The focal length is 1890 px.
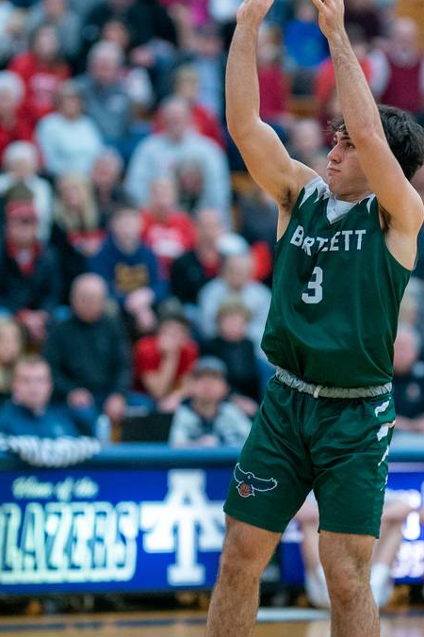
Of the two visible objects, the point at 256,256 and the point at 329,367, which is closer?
the point at 329,367

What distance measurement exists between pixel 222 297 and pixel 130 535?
3412mm

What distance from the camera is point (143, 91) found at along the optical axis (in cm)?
1792

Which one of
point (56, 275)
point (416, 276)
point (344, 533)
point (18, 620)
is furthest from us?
point (416, 276)

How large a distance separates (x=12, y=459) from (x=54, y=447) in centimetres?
29

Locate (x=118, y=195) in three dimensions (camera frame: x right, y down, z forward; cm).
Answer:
(-79, -103, 1588)

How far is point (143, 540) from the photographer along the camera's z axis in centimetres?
1273

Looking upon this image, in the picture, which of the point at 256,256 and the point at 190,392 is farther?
the point at 256,256

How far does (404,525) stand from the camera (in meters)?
13.4

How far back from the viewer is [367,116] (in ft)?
19.3

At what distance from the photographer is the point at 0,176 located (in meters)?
15.4

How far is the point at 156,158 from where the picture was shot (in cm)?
1674

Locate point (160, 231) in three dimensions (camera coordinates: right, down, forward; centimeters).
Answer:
(-44, -75, 1625)

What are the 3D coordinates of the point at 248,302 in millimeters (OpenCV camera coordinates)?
(302, -129, 15723)

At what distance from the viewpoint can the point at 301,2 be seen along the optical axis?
20.4m

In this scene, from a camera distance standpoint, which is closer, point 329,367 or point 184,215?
point 329,367

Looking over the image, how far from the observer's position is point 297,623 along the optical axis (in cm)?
1234

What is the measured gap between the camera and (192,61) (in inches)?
715

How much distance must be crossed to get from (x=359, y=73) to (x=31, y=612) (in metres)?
7.59

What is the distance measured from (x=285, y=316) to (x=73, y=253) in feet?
30.6

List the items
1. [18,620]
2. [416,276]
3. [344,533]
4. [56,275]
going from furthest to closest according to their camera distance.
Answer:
[416,276] → [56,275] → [18,620] → [344,533]

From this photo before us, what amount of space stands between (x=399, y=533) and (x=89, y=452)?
227 cm

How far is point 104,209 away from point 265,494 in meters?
10.1
